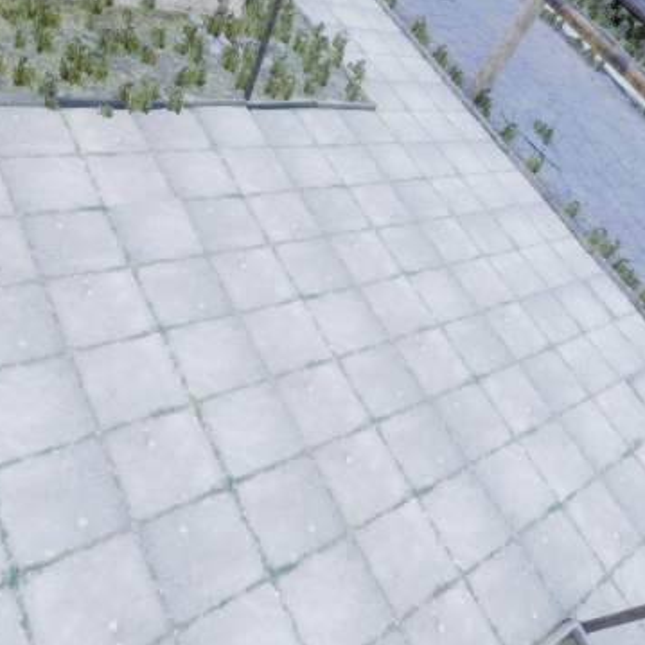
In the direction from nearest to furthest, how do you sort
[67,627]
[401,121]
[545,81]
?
[67,627], [401,121], [545,81]

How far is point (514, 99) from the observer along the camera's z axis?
14768mm

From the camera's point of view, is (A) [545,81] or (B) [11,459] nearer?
(B) [11,459]

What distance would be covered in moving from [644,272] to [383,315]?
723cm

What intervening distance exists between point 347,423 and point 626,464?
461 centimetres

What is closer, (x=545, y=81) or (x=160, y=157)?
(x=160, y=157)

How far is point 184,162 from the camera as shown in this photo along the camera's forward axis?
872cm

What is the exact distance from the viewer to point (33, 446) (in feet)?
18.8

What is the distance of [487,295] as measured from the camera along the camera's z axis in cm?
961

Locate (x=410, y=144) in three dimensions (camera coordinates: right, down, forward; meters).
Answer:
(1.82, -3.64, 11.46)

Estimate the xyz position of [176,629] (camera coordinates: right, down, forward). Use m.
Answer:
(-1.26, 2.70, 5.30)

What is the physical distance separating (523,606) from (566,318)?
17.2ft

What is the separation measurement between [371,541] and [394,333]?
118 inches

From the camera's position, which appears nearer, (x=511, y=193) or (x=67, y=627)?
(x=67, y=627)

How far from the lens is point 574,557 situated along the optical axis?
23.7 ft

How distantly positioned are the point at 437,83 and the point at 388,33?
1962 millimetres

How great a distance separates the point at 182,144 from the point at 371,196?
3.23 meters

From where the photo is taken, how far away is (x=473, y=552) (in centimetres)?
676

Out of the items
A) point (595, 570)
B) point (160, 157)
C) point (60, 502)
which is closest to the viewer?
point (60, 502)

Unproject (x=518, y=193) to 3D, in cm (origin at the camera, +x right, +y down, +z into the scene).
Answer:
(424, -281, 1200)

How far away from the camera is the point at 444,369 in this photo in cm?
827

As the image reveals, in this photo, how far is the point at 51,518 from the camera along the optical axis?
17.9 ft

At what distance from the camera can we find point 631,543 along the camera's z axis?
25.2 ft
